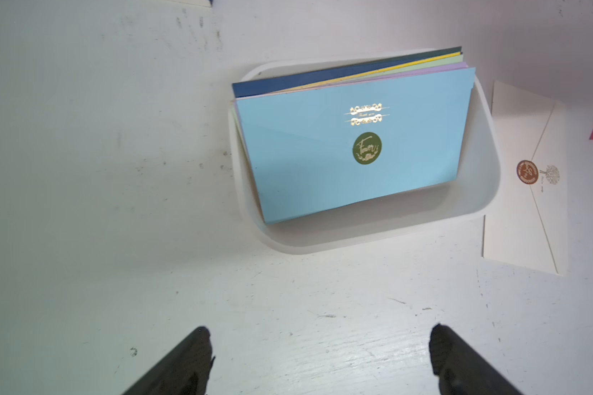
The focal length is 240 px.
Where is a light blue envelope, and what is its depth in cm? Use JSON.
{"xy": [341, 146], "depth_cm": 22.1}
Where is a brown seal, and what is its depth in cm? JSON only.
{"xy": [528, 172], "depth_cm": 30.3}
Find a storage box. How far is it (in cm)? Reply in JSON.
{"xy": [478, 192], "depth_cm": 24.2}
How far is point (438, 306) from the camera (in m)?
0.26
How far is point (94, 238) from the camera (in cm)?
23.3
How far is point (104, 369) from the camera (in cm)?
21.5
